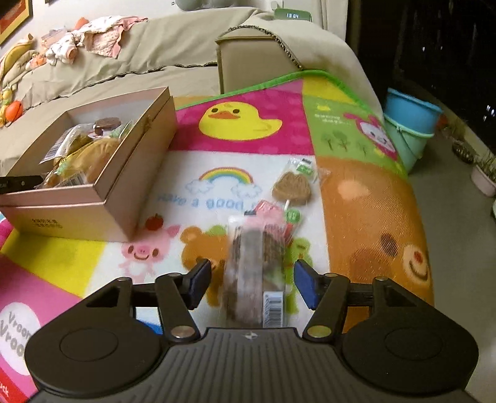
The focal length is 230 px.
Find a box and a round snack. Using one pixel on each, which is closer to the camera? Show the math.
Box: at (102, 210), depth ≈ 15.1 cm
Round snack: at (293, 186), depth ≈ 21.8 cm
Comparison: 15.1 < 21.8
Closer: box
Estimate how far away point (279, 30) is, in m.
0.321
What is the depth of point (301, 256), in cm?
17.3
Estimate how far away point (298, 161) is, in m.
0.250
